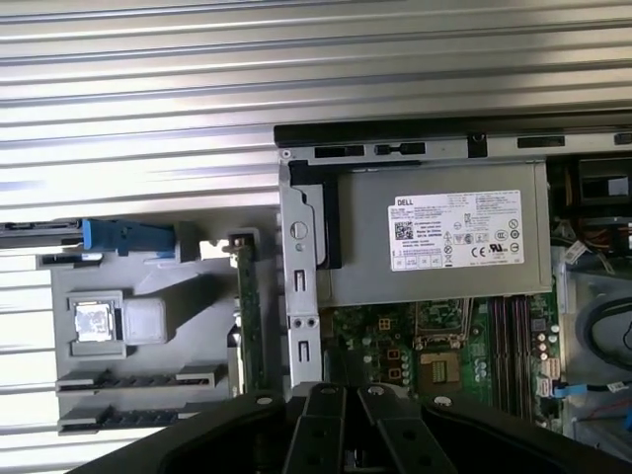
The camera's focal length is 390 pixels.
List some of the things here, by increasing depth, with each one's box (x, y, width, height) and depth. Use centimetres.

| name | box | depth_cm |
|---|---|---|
| silver CPU chip | [74, 301, 40, 41] | 35.8 |
| green motherboard | [321, 293, 240, 138] | 36.5 |
| black cable | [580, 297, 52, 73] | 38.0 |

